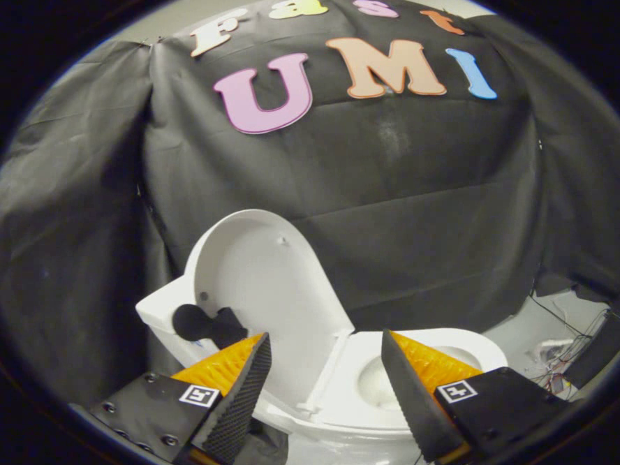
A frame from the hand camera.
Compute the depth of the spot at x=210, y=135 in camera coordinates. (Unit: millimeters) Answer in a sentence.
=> Relative to the camera, the spot at x=210, y=135 sits at a depth of 617 millimeters.
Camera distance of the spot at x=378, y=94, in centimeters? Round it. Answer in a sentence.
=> The spot at x=378, y=94 sits 53 centimeters from the camera.
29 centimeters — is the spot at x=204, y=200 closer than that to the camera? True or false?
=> False
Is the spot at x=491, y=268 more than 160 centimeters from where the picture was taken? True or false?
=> False
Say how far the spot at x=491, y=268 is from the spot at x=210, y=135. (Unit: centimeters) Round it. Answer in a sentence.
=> The straight-line distance between the spot at x=491, y=268 and the spot at x=210, y=135 is 114 centimeters.
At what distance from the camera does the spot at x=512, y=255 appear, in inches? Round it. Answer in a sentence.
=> The spot at x=512, y=255 lies at roughly 25 inches from the camera.
